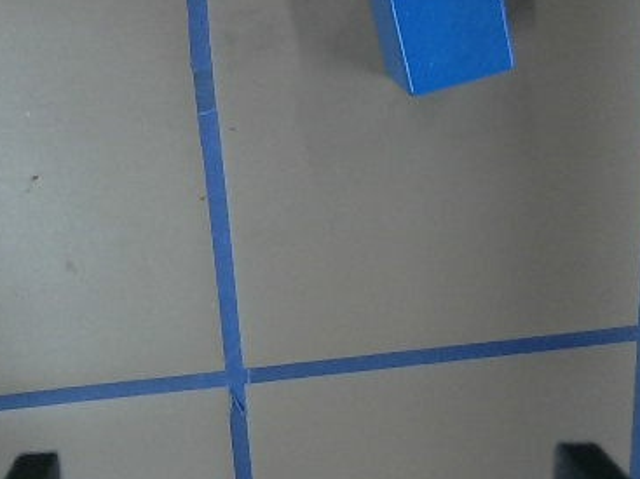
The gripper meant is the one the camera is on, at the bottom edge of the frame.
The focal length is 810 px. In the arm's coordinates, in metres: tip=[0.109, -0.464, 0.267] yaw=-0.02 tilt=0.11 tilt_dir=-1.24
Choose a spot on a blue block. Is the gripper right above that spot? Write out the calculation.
Blue block: at (442, 13)
Where the gripper would land: (245, 172)
Gap right in the picture ≈ 0.085 m
Gap up in the picture ≈ 0.082 m
Picture right, in the arm's axes = (cos(yaw), sin(yaw)) = (cos(-0.02), sin(-0.02)) = (1.000, -0.020)
Picture up, in the arm's axes = (-sin(yaw), cos(yaw)) = (0.020, 1.000)
Move = gap right × picture right + gap up × picture up = 0.085 × (1.000, -0.020) + 0.082 × (0.020, 1.000) = (0.087, 0.080) m
New position = tip + move = (0.109, -0.464) + (0.087, 0.080) = (0.196, -0.384) m
Distance to move = √(0.087² + 0.080²) = 0.118 m
Lined up (within 0.02 m)? 0.118 ≥ 0.02, so no
